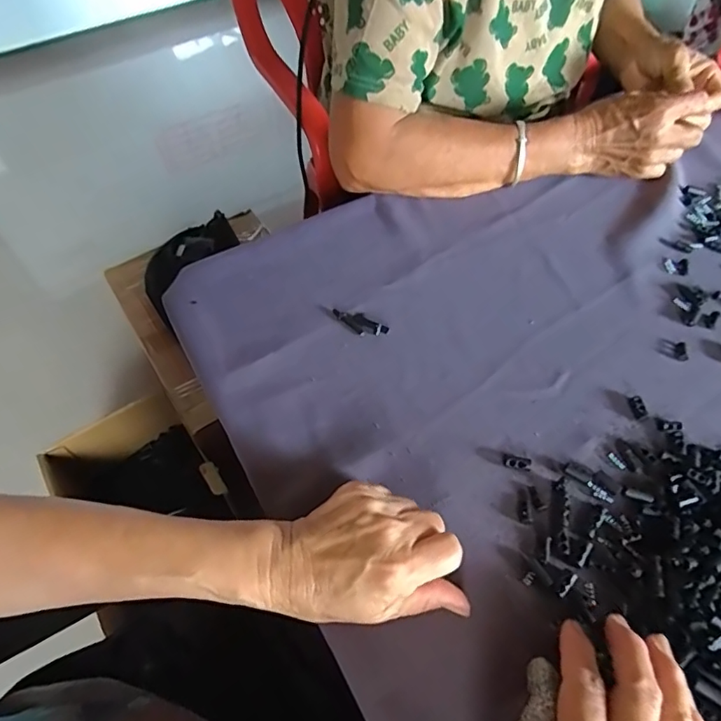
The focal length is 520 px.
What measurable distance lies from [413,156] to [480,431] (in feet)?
0.910

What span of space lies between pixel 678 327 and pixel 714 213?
16.2cm

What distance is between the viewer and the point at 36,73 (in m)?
1.938

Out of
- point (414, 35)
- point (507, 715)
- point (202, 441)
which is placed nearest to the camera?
point (507, 715)

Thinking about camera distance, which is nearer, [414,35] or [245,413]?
[245,413]

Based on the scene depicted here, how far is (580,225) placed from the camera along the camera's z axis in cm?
52.0

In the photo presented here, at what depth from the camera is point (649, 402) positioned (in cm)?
40.5

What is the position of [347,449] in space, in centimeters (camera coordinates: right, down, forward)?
(-1.0, 6.5, 38.3)

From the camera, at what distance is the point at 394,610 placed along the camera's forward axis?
0.303m

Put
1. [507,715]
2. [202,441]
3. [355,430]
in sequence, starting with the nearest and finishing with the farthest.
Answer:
[507,715] → [355,430] → [202,441]

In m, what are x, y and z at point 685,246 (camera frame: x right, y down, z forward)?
(0.311, -0.109, 0.500)

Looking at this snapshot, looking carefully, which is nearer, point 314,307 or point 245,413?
point 245,413

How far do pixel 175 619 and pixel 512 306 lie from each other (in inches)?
16.05

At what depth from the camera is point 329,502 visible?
32.3 centimetres

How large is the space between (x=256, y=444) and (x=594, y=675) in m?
0.248

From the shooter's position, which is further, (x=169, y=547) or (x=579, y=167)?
(x=579, y=167)

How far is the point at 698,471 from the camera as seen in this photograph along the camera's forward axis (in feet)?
1.193

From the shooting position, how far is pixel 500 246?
0.502 m

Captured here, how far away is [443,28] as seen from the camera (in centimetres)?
50.4

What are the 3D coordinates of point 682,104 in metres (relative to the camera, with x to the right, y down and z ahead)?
(0.300, -0.239, 0.488)

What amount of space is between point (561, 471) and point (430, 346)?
141mm

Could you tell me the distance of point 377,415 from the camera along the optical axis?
1.309ft

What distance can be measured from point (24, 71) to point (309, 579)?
7.721 feet
